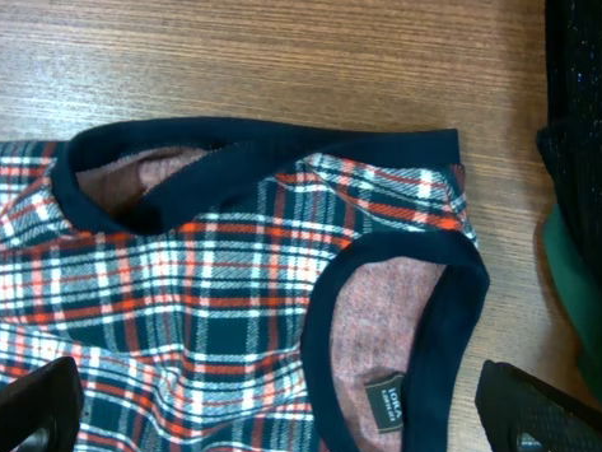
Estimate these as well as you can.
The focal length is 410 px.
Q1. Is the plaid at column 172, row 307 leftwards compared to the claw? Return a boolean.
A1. true

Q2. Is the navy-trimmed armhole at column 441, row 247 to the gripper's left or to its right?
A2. right

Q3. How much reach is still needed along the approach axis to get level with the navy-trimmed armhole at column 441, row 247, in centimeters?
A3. ~12.5 cm

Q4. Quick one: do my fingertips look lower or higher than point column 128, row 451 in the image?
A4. higher

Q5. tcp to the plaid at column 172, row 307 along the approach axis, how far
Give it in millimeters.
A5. ~119 mm

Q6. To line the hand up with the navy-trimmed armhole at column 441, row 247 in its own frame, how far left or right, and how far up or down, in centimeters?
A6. right 8.1 cm and down 3.0 cm

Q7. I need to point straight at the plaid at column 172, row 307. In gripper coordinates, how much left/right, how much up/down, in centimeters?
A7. left 6.6 cm and down 6.5 cm

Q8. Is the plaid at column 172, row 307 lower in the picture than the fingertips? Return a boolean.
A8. false

